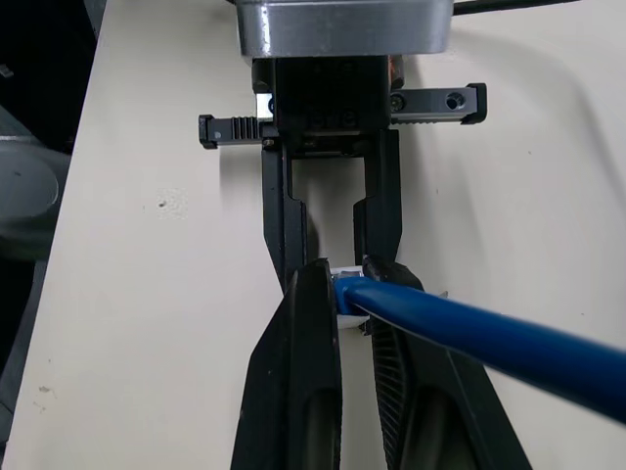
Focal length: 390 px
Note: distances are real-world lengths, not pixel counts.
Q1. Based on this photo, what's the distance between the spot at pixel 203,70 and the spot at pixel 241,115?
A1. 3.2 cm

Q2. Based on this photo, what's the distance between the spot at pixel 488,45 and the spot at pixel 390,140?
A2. 11.5 cm

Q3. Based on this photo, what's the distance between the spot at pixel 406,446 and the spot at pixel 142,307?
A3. 12.9 cm

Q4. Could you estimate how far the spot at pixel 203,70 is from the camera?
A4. 19.3 cm

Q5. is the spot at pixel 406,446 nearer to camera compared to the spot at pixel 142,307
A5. Yep

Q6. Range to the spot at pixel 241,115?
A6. 18.6 cm

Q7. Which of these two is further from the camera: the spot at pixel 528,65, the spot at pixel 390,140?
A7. The spot at pixel 528,65

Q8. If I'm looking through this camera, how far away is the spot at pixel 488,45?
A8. 20.6 cm

